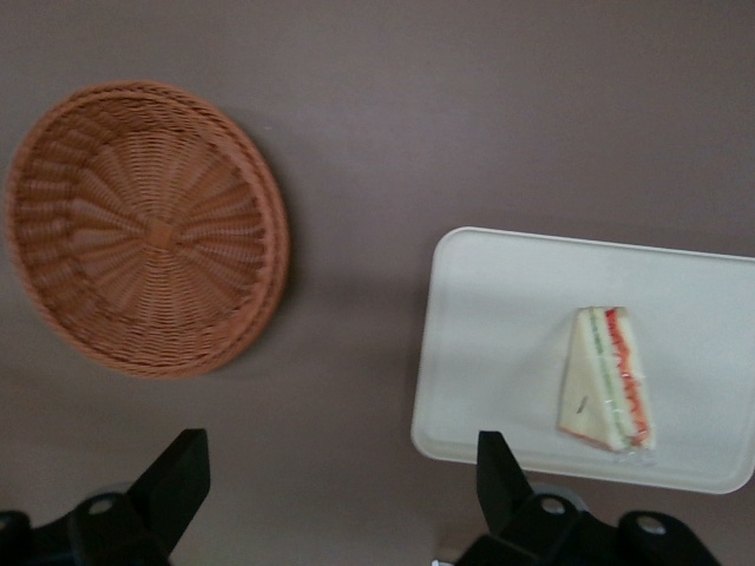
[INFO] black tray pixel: black tray not visible
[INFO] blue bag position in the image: blue bag not visible
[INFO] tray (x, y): (496,343)
